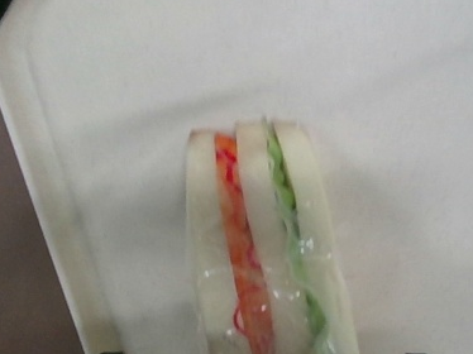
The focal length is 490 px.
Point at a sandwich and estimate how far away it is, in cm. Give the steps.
Pixel: (275, 315)
Opposite edges: (202, 328), (350, 305)
Size in pixels = √((350 − 202)² + (328 − 305)²) = 150 px
Actual size ≈ 4.7 cm
Distance from the camera = focal length × actual size ÷ size in pixels = 490 × 4.7 ÷ 150 = 15.4 cm
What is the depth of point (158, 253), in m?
0.218
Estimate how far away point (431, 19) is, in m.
0.191
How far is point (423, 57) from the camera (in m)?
0.194
